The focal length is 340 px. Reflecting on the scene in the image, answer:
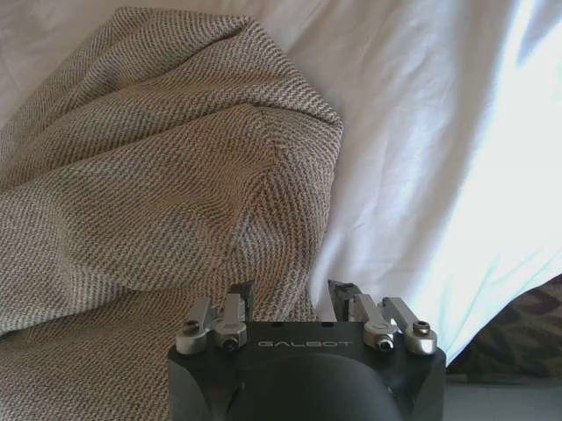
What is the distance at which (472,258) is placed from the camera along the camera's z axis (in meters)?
0.233

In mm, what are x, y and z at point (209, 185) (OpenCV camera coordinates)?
(-54, -22, 276)

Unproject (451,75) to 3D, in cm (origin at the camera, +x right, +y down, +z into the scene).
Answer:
(12.3, -9.7, 24.0)

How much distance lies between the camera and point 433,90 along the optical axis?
0.241 metres

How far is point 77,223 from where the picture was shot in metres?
0.288

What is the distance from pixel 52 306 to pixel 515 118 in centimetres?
39.2

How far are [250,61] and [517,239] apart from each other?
0.247m

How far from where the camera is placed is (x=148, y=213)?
0.904 feet

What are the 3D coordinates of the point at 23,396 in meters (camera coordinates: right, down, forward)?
(-0.207, 0.149, 0.278)

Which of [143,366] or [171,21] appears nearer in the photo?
[143,366]

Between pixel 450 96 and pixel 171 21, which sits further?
pixel 171 21

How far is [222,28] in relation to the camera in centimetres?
30.5

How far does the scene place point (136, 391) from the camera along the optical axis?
0.822 feet

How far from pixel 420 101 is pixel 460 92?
0.086 feet

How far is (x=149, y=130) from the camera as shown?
31.3 cm

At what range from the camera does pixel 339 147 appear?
0.260 m

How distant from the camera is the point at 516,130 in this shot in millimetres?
220

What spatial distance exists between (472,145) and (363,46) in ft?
0.387

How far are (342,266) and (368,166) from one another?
2.94 inches

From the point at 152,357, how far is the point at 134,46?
0.290m
